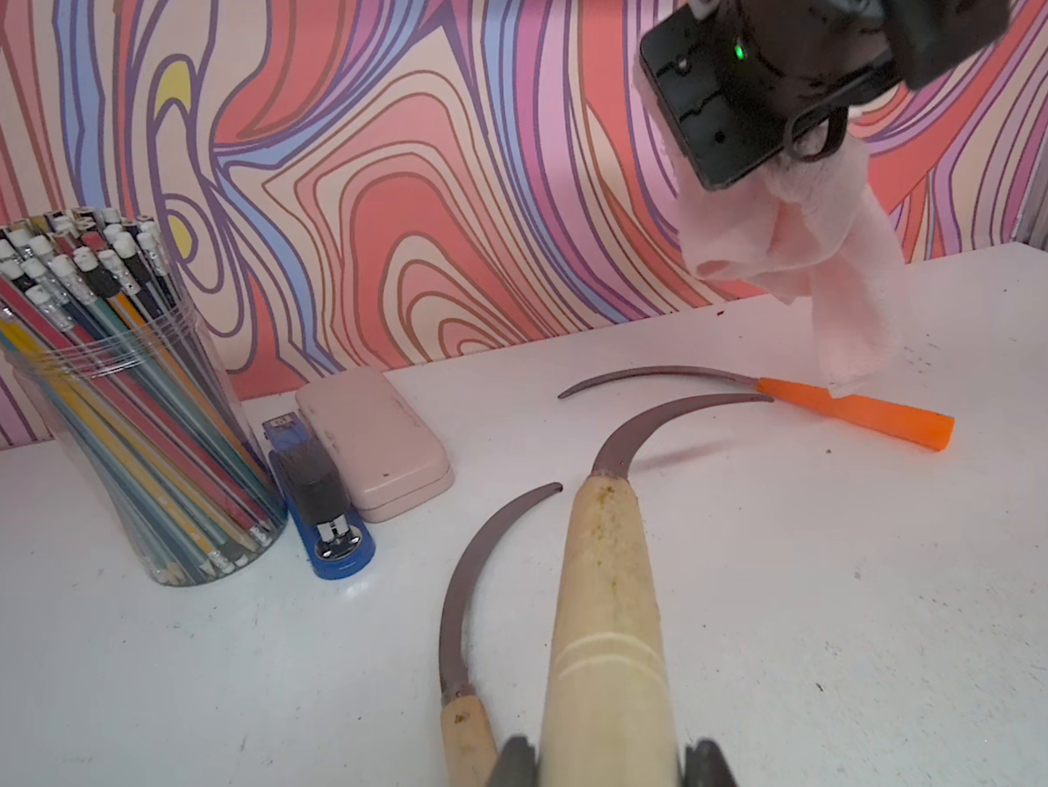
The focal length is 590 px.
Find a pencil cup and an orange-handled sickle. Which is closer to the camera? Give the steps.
Pencil cup: pixel (136, 399), depth ~ 30.1 cm
Orange-handled sickle: pixel (915, 424), depth ~ 41.8 cm
Compare the depths: 30.1 < 41.8
Closer: pencil cup
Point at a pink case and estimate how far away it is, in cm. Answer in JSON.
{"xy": [382, 446], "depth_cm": 40.7}
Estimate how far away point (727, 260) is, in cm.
31.5
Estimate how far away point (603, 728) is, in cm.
8.9
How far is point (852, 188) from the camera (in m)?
0.274
